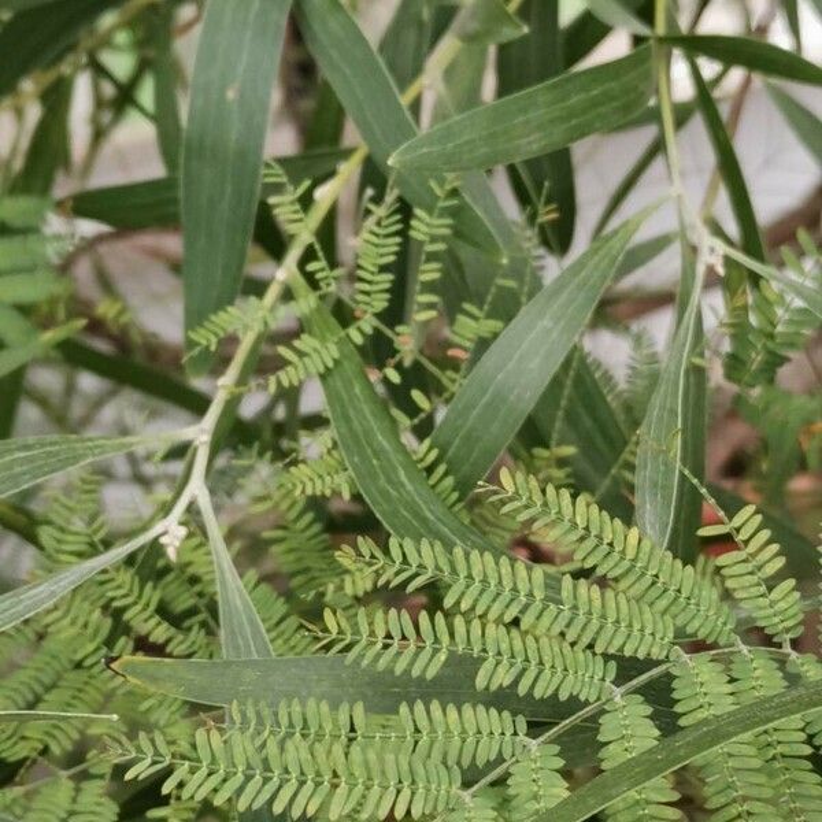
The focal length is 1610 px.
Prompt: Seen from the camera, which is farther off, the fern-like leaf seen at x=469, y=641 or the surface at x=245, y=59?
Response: surface at x=245, y=59

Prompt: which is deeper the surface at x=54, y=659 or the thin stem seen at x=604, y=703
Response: surface at x=54, y=659

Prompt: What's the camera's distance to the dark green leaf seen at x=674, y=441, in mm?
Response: 306

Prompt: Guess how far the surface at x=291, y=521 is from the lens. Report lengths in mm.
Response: 347

